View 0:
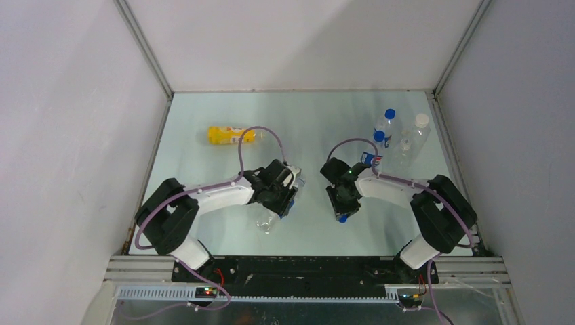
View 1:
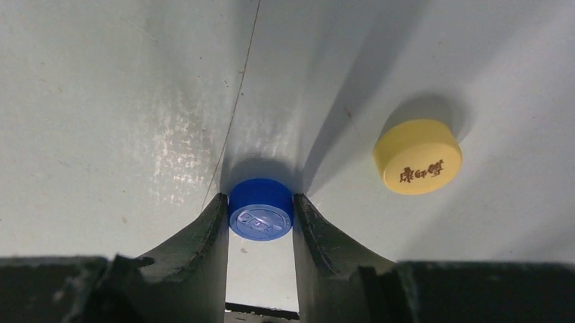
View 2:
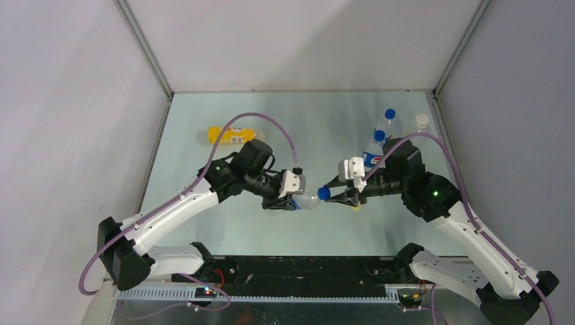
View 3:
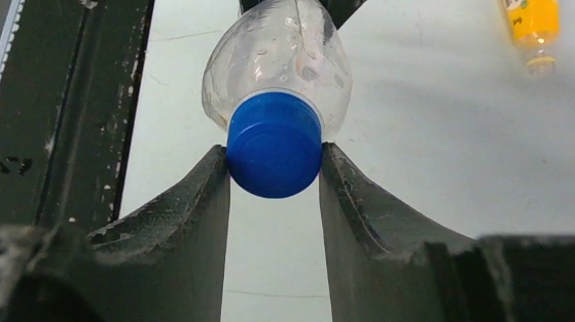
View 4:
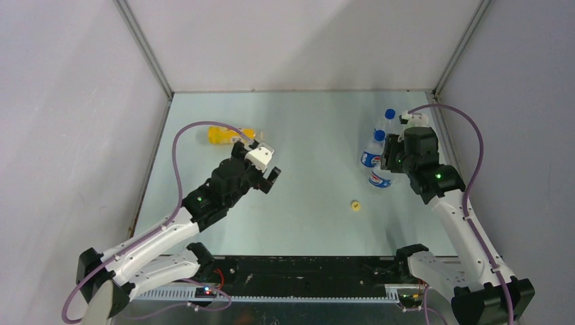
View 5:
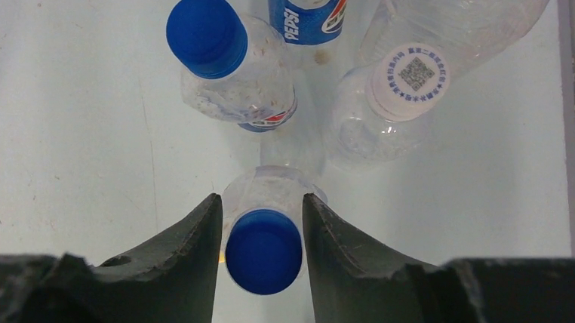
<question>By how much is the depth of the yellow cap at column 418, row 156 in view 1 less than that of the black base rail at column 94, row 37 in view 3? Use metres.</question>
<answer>0.323</answer>
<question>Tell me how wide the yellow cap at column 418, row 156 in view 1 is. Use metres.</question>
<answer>0.030</answer>
